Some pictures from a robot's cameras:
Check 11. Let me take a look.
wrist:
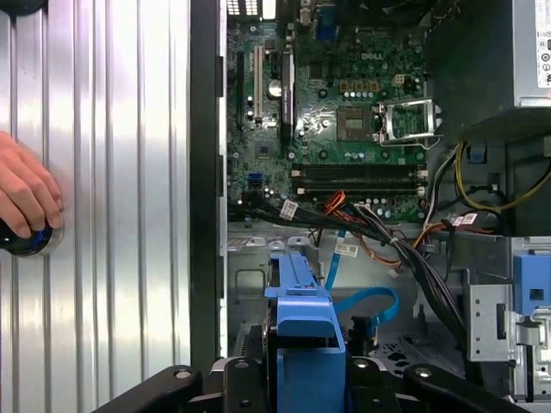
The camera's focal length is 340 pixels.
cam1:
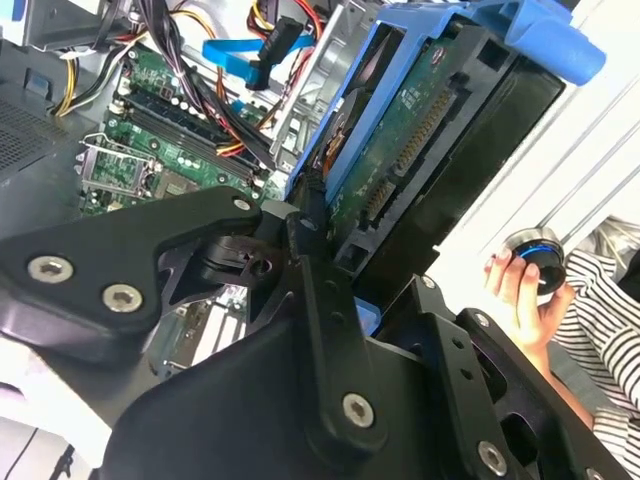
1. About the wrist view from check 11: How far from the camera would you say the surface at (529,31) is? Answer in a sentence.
It's 279 mm away.
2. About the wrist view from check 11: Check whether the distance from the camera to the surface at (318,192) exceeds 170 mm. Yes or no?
Yes
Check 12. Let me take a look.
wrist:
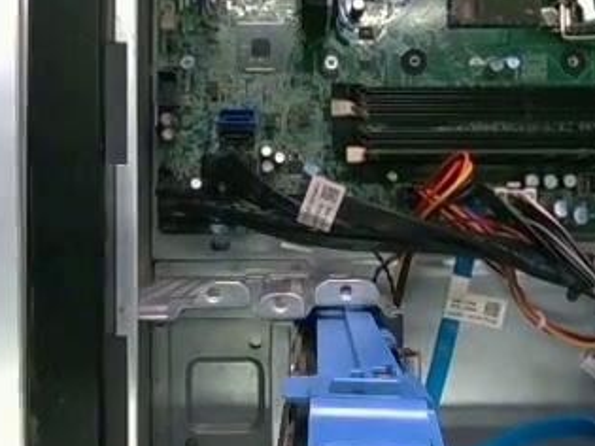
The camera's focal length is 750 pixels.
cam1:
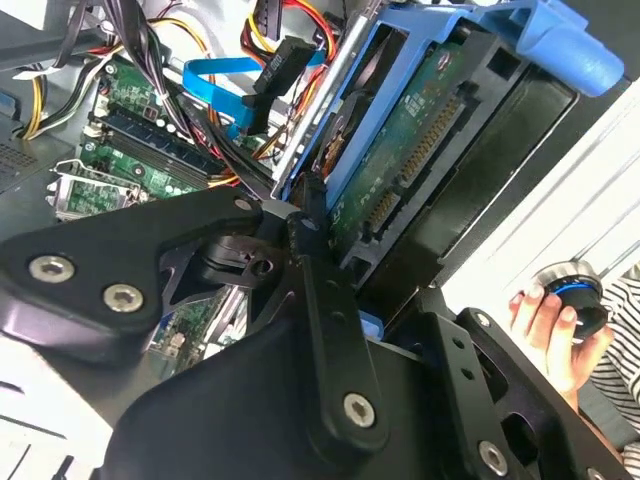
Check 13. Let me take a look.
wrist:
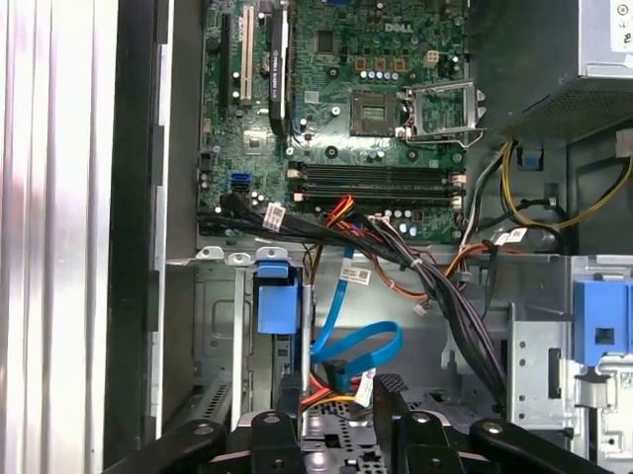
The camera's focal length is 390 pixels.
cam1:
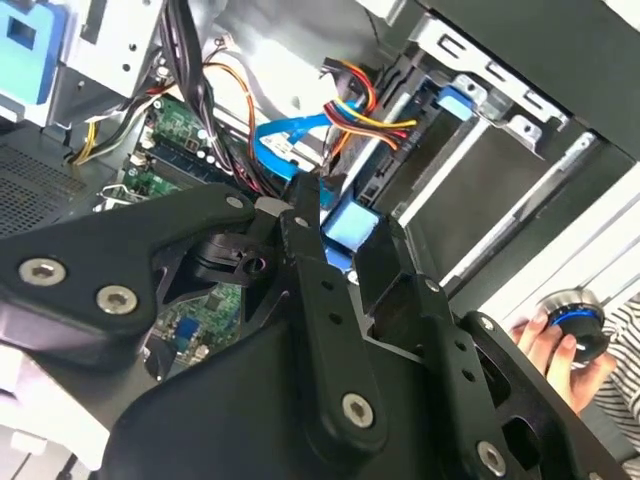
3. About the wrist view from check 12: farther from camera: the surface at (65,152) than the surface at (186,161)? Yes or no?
No
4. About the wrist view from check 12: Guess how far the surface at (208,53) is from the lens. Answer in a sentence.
It's about 347 mm away.
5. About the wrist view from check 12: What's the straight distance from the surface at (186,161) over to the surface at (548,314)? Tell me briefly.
Close to 187 mm.
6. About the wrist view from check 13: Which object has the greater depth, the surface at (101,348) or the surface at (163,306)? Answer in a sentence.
That's the surface at (101,348).
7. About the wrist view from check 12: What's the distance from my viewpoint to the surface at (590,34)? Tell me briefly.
Somewhere near 348 mm.
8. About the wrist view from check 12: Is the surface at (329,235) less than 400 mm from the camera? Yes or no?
Yes
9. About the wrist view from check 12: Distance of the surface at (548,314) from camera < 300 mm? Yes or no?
No
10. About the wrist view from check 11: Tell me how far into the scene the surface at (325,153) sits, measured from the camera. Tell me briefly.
413 mm or so.
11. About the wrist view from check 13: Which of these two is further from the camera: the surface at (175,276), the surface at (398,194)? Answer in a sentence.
The surface at (398,194) sits farther back.
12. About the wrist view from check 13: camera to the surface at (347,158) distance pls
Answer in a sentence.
The camera is 364 mm from the surface at (347,158).
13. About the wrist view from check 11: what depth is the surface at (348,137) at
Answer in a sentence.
I'd say 413 mm.
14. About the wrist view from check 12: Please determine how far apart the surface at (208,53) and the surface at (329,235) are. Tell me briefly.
Best guess: 118 mm.
